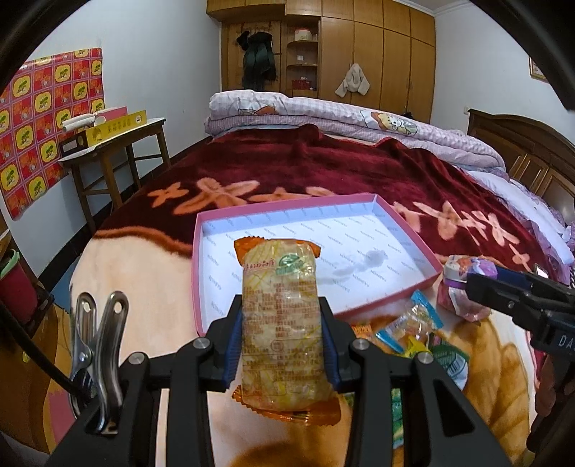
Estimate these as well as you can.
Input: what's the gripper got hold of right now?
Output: it's holding a long snack packet with orange ends between its black fingers.
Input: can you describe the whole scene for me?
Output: it's a bedroom with a bed covered in a dark red and tan patterned blanket, with a shallow open box and some colourful packets on it. a black gripper is in the foreground, and behind the bed there's a wooden wardrobe with a mirror or opening and some cloth hanging up. a small wooden table with a few things on it stands by the wall on the left.
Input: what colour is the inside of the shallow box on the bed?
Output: white
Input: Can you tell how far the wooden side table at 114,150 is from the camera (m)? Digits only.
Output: 0.783
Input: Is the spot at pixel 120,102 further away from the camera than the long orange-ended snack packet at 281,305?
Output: yep
